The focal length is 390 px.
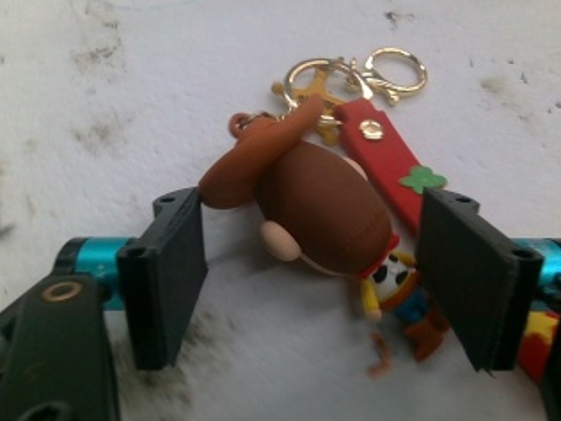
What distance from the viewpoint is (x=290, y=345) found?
98mm

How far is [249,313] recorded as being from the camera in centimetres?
10.1

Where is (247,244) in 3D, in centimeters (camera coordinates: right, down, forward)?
(-0.9, 1.0, 11.0)

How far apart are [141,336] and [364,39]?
0.139m

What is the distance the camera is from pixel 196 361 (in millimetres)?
94

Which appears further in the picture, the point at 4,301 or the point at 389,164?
the point at 389,164

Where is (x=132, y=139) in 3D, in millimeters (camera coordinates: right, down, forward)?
(-48, -23, 125)

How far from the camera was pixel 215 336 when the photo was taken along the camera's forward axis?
9.8 cm

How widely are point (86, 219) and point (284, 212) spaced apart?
0.197 feet

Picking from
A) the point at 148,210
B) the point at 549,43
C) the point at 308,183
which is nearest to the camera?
the point at 308,183

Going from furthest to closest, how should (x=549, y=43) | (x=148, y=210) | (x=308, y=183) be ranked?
(x=549, y=43), (x=148, y=210), (x=308, y=183)

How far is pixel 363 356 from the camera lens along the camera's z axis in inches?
3.84

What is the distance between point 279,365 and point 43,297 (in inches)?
2.24

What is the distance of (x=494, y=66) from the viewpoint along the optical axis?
153 mm

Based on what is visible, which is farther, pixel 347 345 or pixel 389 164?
pixel 389 164

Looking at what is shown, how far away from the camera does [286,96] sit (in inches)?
5.28

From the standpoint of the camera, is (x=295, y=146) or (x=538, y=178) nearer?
(x=295, y=146)

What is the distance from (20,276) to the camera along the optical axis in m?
0.101

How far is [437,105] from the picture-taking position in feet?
0.460

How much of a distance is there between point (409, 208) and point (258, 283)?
4.9 centimetres

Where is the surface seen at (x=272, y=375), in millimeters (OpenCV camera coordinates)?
(-2, 40, 94)

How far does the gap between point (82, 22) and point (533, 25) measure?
188mm

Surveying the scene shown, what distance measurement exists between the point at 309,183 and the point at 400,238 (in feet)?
0.130
